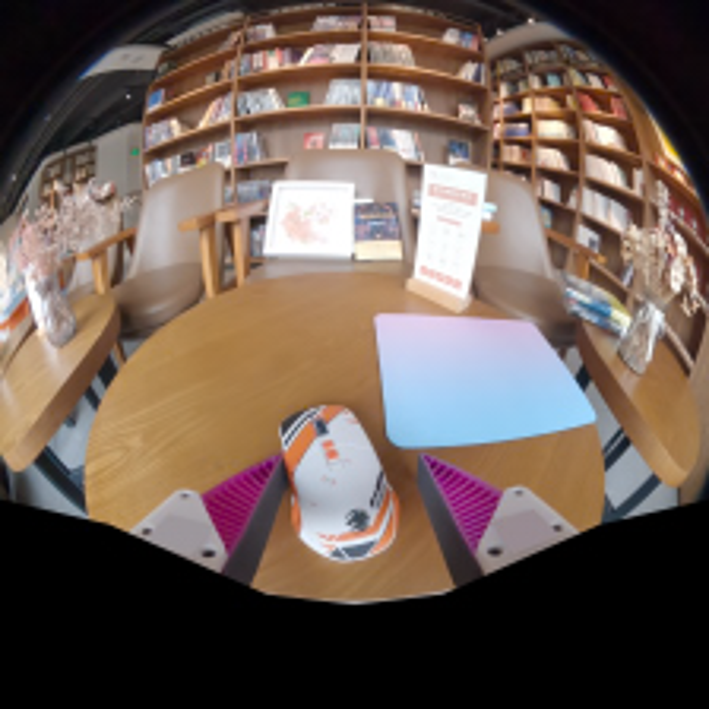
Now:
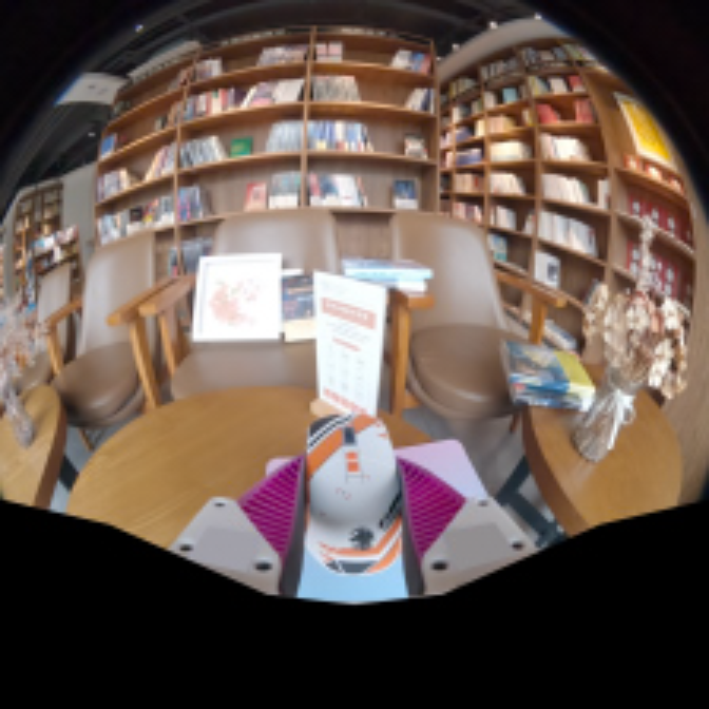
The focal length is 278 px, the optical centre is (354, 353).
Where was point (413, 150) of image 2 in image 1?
[466, 115]
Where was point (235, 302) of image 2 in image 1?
[308, 222]
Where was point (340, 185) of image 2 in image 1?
[398, 139]
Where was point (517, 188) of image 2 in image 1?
[562, 163]
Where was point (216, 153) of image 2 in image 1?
[274, 103]
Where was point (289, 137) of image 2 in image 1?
[347, 93]
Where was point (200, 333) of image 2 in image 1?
[272, 248]
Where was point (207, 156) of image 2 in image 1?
[264, 106]
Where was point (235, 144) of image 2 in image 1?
[292, 97]
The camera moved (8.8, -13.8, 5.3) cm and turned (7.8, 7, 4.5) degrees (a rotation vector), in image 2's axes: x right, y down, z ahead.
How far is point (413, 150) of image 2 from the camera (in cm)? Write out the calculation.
Same point in image 1: (466, 115)
Lens distortion: too large to triangulate
Depth ≈ 141.6 cm
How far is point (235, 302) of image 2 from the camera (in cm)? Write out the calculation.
Same point in image 1: (308, 222)
Lens distortion: too large to triangulate
Depth ≈ 80.8 cm
